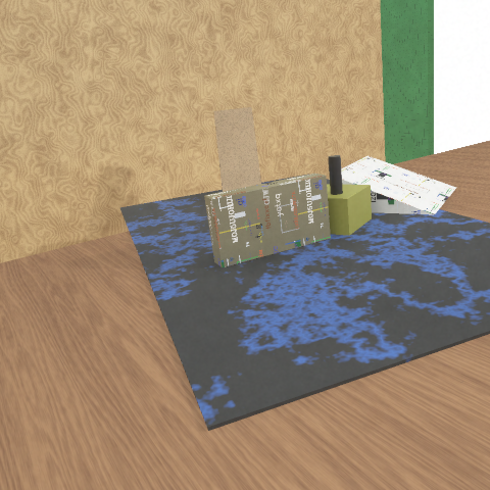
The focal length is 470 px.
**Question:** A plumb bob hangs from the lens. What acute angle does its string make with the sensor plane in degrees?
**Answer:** 18

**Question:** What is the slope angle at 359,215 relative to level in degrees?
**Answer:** 90

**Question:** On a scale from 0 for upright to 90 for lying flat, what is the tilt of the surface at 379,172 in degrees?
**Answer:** 69

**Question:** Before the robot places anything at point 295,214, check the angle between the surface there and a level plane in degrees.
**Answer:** 90

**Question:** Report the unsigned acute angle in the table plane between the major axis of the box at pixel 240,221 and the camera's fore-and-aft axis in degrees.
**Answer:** 68

